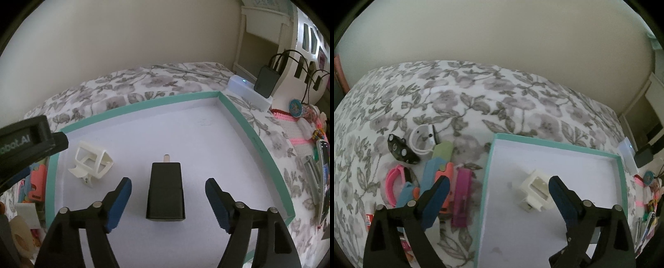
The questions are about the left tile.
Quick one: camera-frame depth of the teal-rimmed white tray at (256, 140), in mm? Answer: 144 mm.
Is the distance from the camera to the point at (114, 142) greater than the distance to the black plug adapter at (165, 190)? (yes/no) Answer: Yes.
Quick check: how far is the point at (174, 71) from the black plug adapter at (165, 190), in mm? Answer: 318 mm.
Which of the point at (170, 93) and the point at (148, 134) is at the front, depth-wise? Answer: The point at (148, 134).
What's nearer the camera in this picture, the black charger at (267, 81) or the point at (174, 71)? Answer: The black charger at (267, 81).
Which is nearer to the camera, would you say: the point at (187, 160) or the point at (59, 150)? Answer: The point at (59, 150).
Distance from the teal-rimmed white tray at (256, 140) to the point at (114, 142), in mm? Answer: 200 mm.
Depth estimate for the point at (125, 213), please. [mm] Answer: 119 mm.
